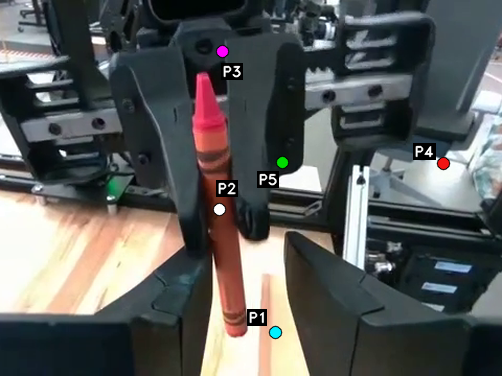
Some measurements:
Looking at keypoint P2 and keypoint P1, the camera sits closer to keypoint P2.
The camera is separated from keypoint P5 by 14.5 centimeters.
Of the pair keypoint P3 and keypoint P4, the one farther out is keypoint P4.
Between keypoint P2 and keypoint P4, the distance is 288.8 centimeters.
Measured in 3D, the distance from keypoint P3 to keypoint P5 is 5.0 centimeters.
